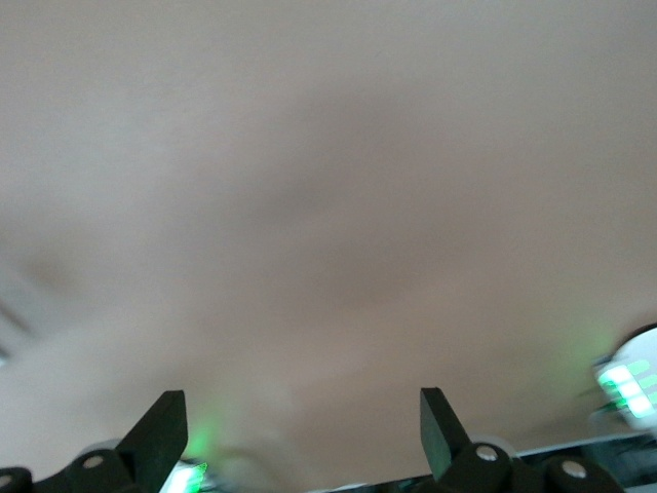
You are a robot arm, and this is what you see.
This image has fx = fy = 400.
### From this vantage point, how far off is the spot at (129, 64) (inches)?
19.2 in.

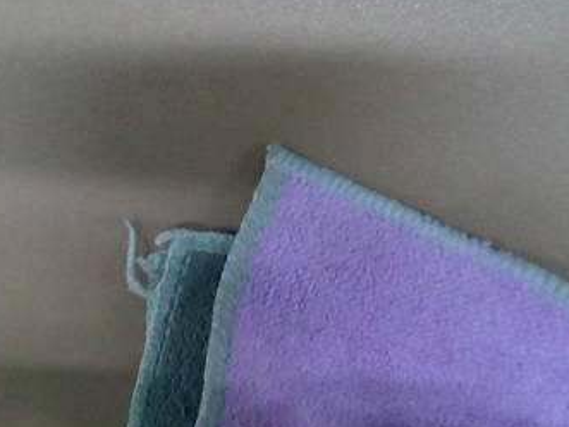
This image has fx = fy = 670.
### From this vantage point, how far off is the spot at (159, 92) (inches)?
6.5 in.

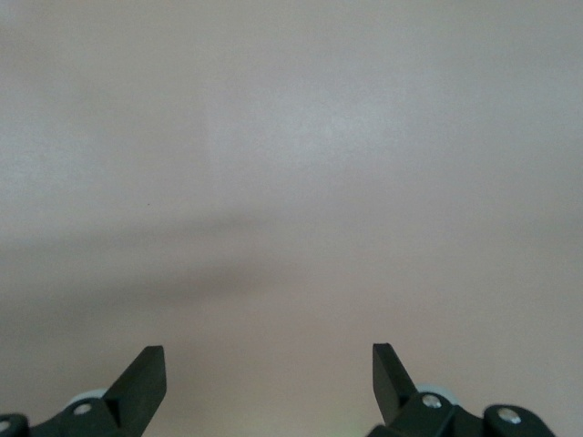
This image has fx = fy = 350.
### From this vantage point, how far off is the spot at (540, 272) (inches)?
25.6 in.

